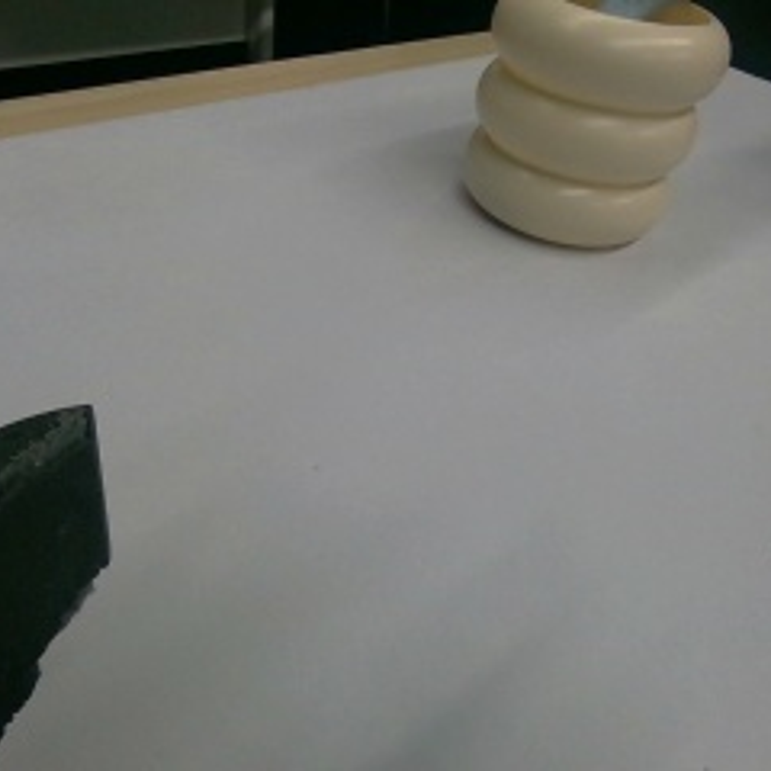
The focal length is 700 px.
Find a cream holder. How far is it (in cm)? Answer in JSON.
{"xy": [595, 78], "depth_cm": 27.7}
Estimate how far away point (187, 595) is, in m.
0.18
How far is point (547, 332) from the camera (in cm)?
28.1
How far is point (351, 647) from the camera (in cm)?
17.2
